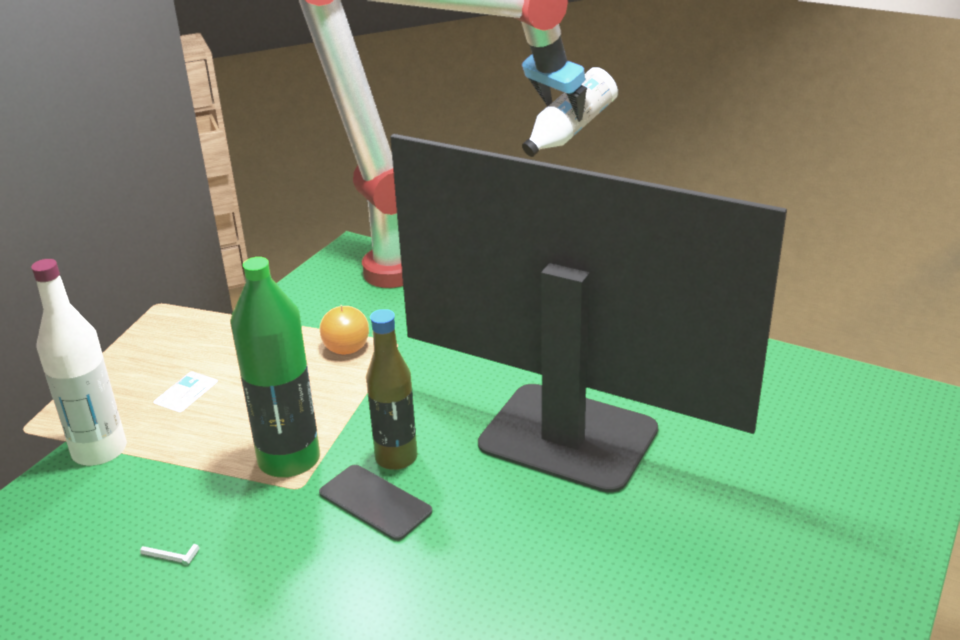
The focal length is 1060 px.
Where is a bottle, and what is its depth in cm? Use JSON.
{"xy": [390, 397], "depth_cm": 137.7}
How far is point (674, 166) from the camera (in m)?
3.71
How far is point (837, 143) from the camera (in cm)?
382.6
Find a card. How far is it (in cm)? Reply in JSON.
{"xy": [185, 392], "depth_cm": 160.5}
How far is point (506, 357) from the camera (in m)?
1.46
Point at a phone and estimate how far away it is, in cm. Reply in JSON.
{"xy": [376, 501], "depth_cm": 138.1}
